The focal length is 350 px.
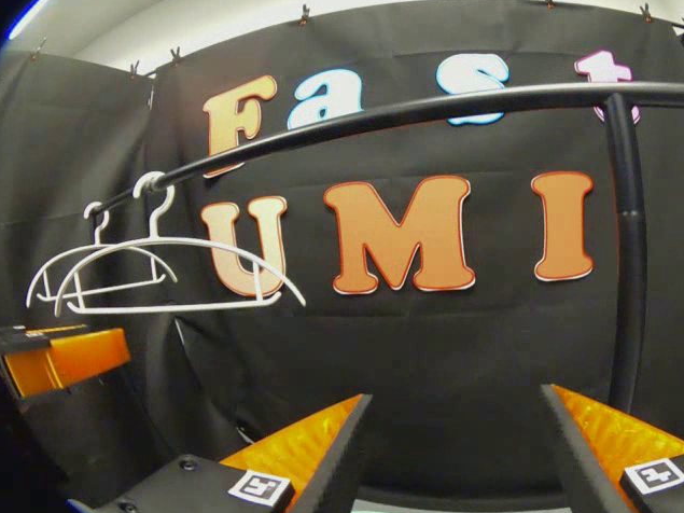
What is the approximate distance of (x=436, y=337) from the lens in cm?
86.9

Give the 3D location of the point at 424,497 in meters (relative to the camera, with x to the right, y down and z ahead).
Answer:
(0.222, 1.060, 1.002)

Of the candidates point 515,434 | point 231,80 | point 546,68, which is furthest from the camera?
point 231,80

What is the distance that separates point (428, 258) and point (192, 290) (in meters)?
0.782

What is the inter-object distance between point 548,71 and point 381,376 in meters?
1.088

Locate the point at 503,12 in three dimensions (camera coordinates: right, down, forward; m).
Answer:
(0.418, -0.862, 0.718)

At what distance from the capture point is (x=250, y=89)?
97.8 cm

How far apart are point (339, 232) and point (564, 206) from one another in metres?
0.590

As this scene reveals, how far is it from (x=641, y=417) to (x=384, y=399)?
2.686 ft

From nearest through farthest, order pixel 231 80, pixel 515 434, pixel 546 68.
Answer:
1. pixel 546 68
2. pixel 515 434
3. pixel 231 80

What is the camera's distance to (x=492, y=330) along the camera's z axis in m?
0.814

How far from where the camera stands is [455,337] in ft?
2.796

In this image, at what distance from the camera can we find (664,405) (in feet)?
1.991

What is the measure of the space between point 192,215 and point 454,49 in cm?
98.7

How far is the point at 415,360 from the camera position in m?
0.897

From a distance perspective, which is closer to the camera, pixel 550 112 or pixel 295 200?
pixel 550 112

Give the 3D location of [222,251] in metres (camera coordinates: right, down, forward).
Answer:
(-0.378, -0.014, 1.033)

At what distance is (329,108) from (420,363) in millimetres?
861

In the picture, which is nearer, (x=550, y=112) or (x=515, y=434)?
(x=550, y=112)

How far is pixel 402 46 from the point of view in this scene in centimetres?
84.0

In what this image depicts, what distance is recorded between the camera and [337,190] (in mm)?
909

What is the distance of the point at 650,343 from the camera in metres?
0.628

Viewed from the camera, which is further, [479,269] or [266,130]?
[266,130]
